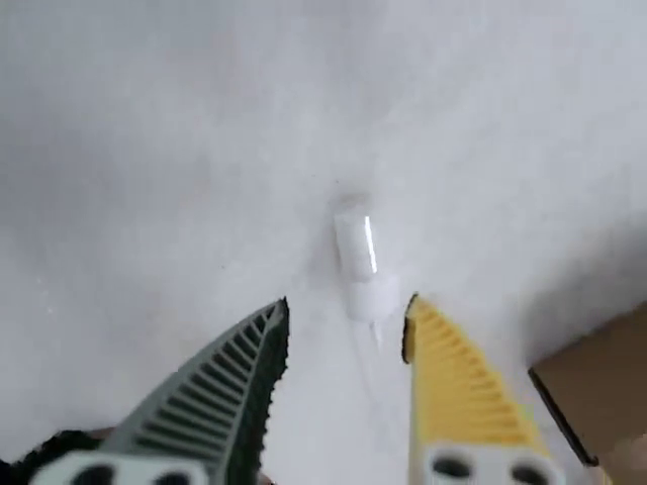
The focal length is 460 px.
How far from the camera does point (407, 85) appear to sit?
0.16m

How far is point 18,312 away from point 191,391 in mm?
149

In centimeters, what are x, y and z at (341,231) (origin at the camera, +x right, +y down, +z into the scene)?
(1.0, -0.3, 18.1)

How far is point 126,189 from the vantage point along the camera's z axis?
0.18 m

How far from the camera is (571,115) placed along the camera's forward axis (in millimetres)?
172

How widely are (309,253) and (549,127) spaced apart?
103 mm

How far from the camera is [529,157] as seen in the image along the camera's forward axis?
176 millimetres

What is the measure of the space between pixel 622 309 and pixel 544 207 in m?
0.07

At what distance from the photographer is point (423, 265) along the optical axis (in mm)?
191

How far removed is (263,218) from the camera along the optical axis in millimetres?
181

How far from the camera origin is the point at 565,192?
18.3 centimetres

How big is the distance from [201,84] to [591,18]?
5.45 inches

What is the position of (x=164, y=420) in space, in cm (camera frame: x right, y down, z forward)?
(-2.9, 3.4, 8.7)

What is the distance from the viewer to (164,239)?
185mm

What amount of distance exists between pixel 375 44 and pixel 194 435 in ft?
0.44

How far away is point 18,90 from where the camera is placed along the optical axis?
0.532 feet

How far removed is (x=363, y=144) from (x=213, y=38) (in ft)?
0.21

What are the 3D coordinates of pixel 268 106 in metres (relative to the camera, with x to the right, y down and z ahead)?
(-0.017, -0.048, 0.165)
